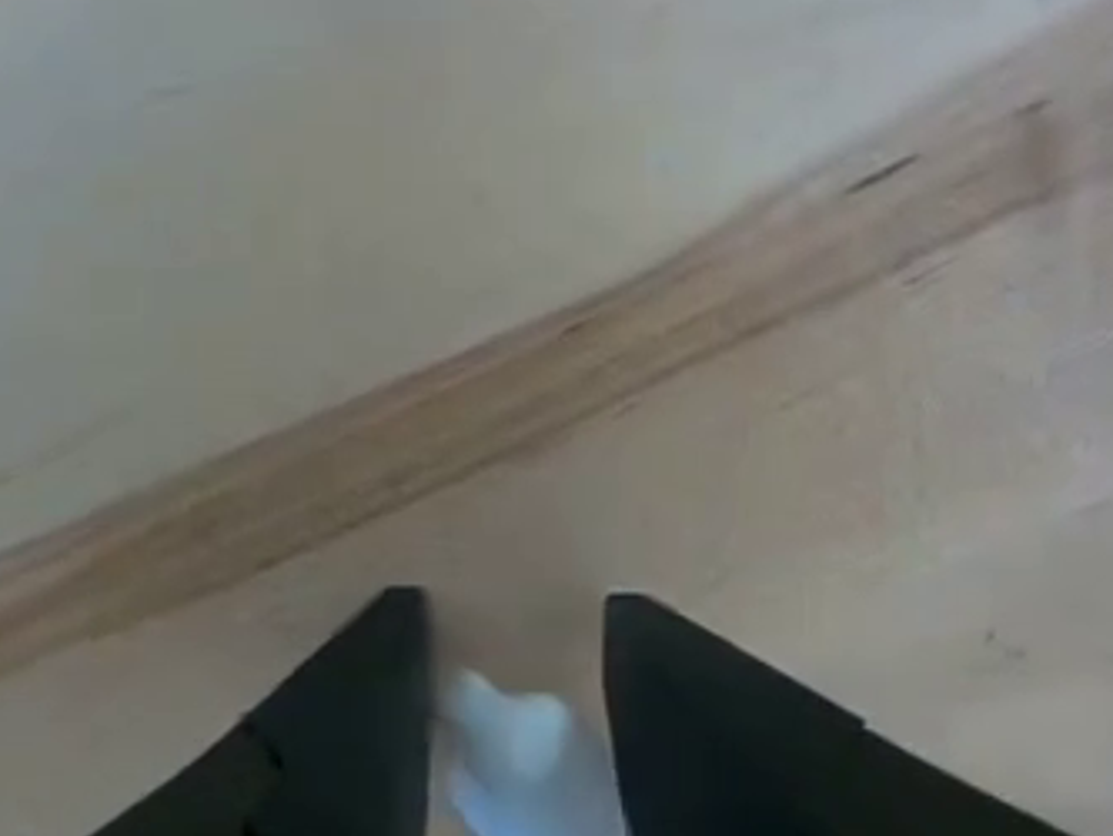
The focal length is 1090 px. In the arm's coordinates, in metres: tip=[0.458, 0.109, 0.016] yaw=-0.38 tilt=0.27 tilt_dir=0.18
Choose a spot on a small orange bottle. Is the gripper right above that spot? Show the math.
Small orange bottle: at (536, 834)
Where the gripper would land: (520, 633)
Gap right in the picture: about -0.001 m
Gap up in the picture: about -0.017 m
Picture right, in the arm's axes = (cos(yaw), sin(yaw)) = (cos(-0.38), sin(-0.38)) = (0.929, -0.371)
Picture up, in the arm's axes = (-sin(yaw), cos(yaw)) = (0.371, 0.929)
Move = gap right * picture right + gap up * picture up = -0.001 * (0.929, -0.371) + (-0.017) * (0.371, 0.929) = (-0.007, -0.015) m
Goal = tip + move = (0.458, 0.109) + (-0.007, -0.015) = (0.451, 0.094) m
Length of the move = sqrt((-0.007)^2 + (-0.015)^2) = 0.017 m
Lined up (within 0.02 m)? 0.017 < 0.02, so yes
